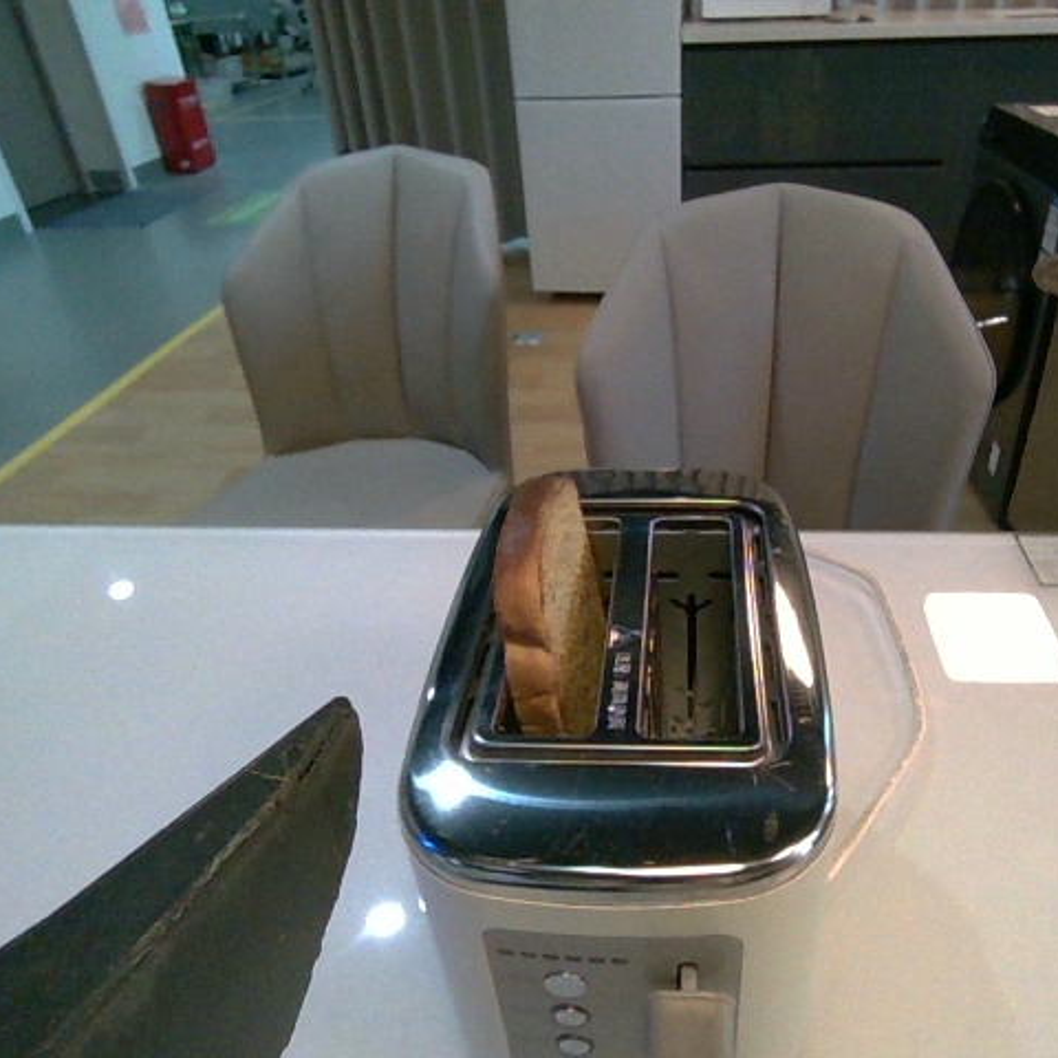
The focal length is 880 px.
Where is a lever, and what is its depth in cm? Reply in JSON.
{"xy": [691, 1026], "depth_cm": 30.4}
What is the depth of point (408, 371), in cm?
148.1
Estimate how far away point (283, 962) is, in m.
0.083
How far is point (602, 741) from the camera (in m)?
0.306
